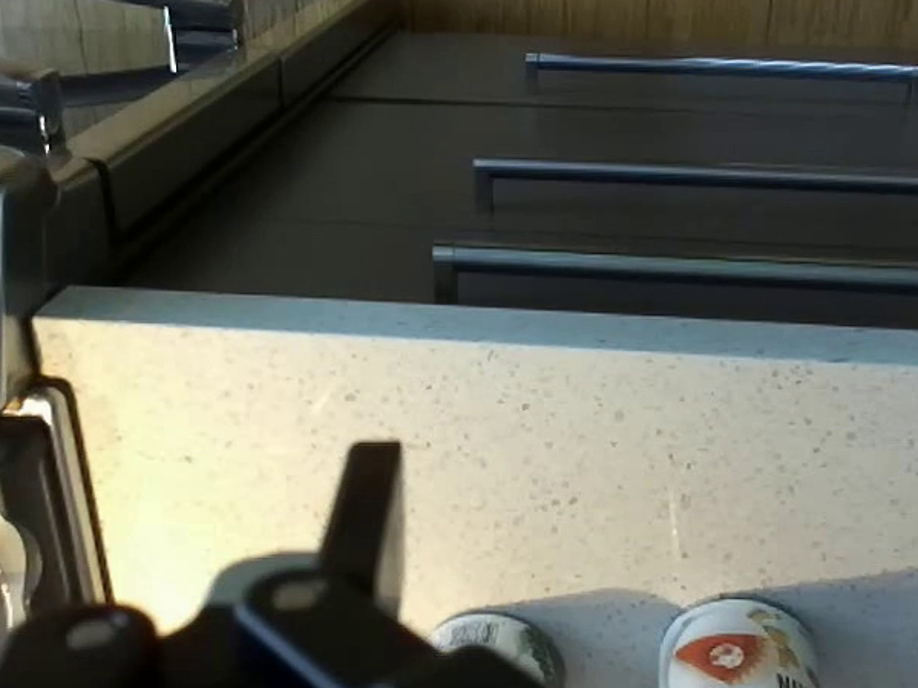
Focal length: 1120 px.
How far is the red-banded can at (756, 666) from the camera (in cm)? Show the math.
True span ~ 6.8 cm
Edges: (659, 670), (816, 664)
Span in pixels = sqrt((816 - 659)**2 + (670 - 664)**2) = 157 px
Distance = focal length * true span / span in pixels = 1120 * 6.8 / 157 = 48.5 cm
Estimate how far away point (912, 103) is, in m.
0.912
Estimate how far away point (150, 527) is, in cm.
54.5
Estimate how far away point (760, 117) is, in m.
0.866
